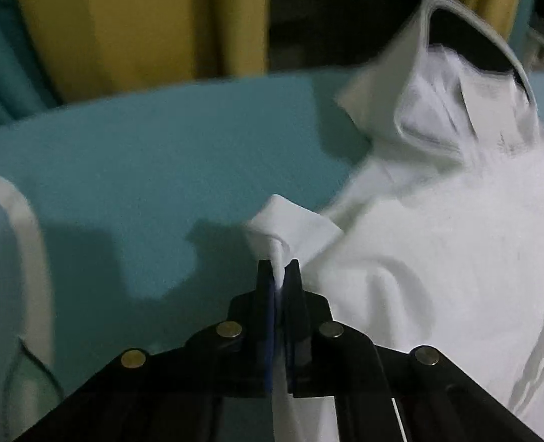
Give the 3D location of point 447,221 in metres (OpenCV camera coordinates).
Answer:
(0.103, 0.002, 0.160)

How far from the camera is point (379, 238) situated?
14.9 cm

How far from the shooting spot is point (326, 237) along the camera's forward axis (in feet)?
0.489

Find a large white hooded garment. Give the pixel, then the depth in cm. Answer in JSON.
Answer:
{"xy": [506, 260], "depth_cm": 15.3}

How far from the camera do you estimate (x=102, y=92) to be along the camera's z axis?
0.933 feet

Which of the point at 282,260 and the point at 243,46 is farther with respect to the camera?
the point at 243,46

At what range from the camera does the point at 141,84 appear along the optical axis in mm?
289

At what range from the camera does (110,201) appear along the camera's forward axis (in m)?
0.152

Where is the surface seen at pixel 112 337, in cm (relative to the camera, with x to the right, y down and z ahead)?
(-7.8, 5.9, 13.1)

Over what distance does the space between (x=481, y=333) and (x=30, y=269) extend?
26.2 cm

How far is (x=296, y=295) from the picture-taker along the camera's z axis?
0.102 metres

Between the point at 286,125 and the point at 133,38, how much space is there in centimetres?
20.5

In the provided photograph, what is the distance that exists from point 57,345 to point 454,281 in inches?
8.44

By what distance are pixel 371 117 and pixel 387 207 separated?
61 mm

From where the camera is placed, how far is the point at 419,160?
17.6 cm

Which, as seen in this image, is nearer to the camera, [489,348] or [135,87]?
[489,348]

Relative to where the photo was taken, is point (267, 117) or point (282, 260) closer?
point (282, 260)

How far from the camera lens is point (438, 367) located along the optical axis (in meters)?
0.065
